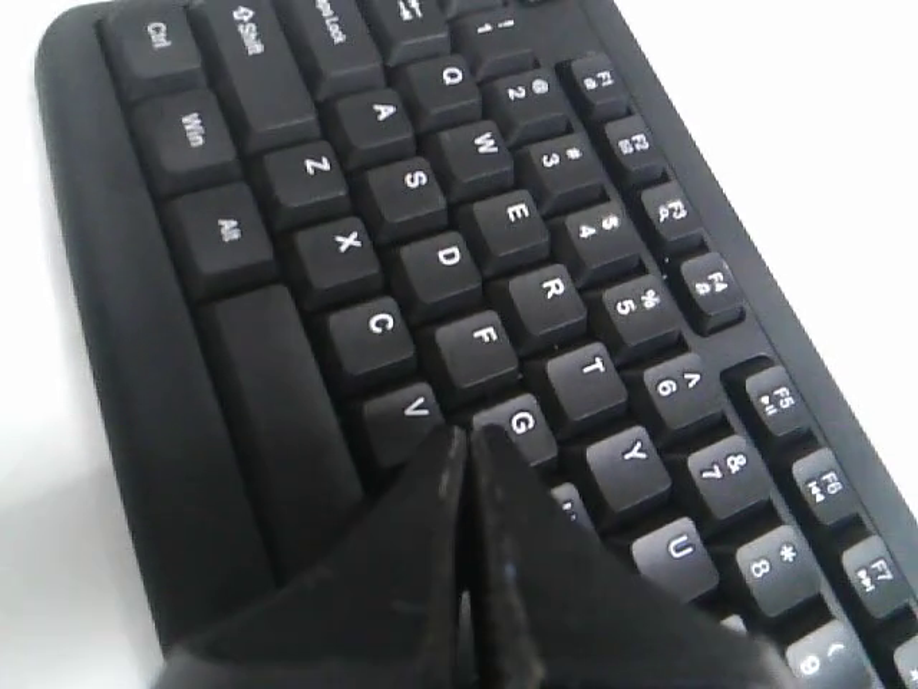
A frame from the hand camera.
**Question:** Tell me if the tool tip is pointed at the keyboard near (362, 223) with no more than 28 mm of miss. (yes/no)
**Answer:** No.

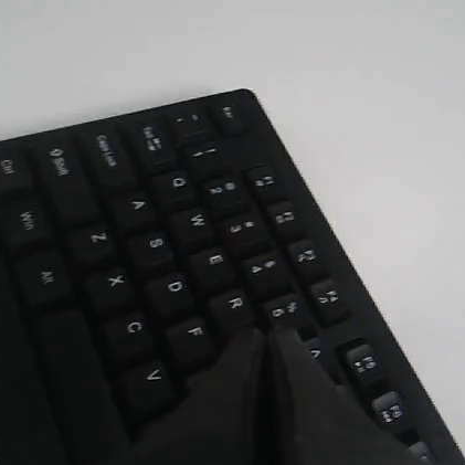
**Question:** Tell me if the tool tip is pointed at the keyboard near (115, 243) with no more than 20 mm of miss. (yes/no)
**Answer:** No.

